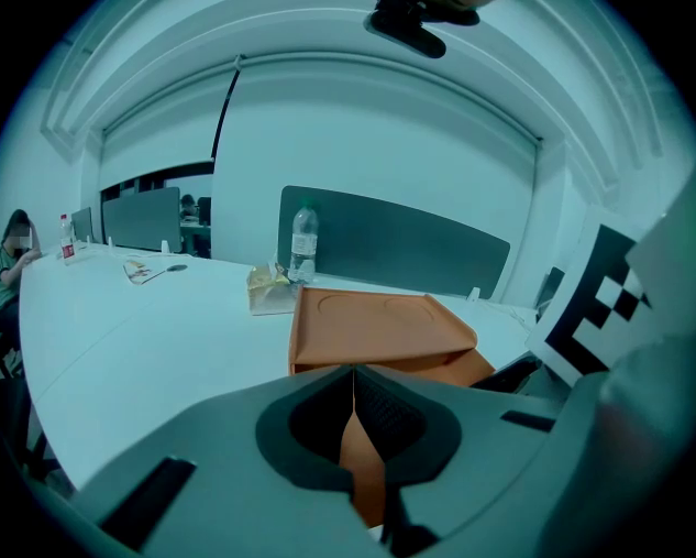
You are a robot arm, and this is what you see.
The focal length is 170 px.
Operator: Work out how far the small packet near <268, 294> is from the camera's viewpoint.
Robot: 295 mm
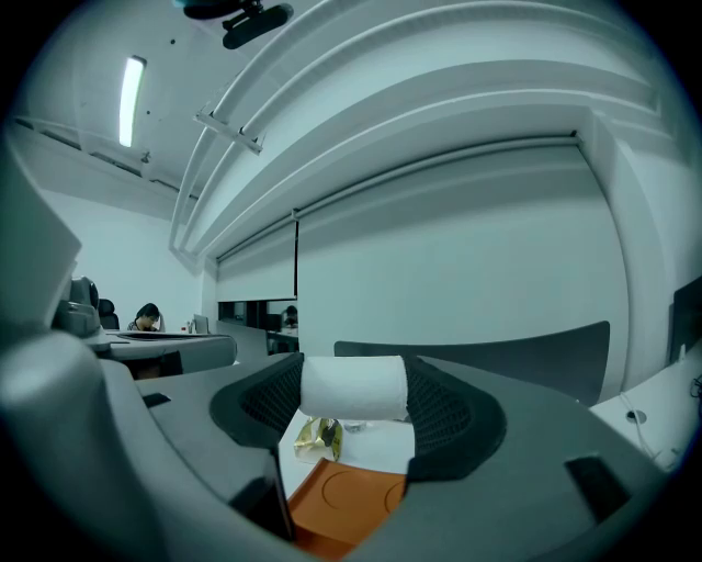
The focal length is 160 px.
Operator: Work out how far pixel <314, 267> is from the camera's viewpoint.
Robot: 1030 mm
